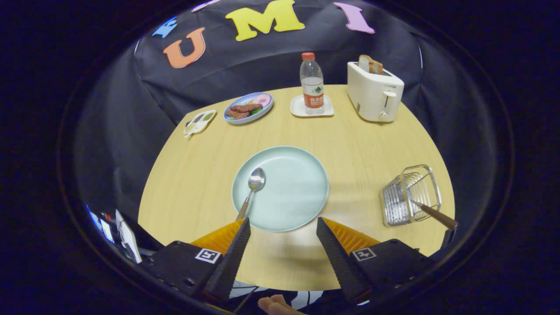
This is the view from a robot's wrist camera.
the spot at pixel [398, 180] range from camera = 173 mm
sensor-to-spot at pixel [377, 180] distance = 264 mm
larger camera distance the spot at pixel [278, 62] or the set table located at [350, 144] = The spot at pixel [278, 62]
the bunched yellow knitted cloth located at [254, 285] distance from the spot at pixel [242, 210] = Can't see any bunched yellow knitted cloth
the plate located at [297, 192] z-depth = 290 mm
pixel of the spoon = [253, 187]
